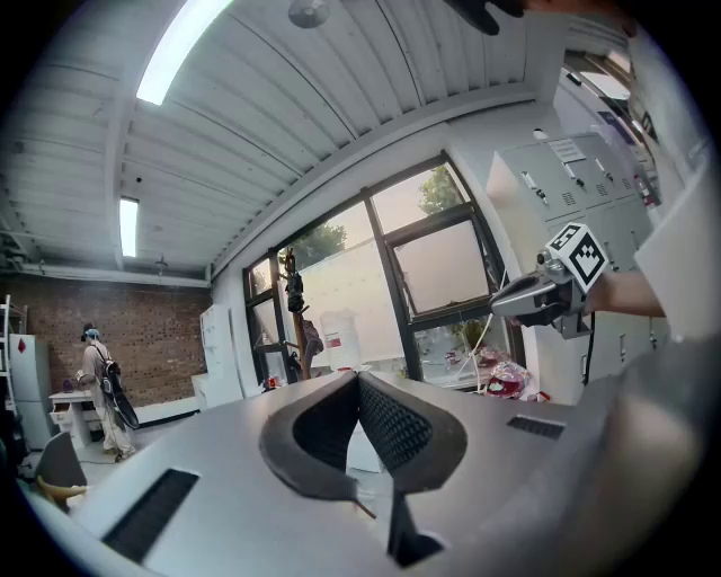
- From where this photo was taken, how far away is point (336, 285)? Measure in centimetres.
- Close to 192.4 cm.
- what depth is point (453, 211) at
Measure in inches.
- Around 52.3 in.
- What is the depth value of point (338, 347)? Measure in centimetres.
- It's 116.9 cm away.
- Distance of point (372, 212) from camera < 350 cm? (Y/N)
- Y
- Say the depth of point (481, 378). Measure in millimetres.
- 1291 mm from the camera.
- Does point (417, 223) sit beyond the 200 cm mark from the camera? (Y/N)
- N
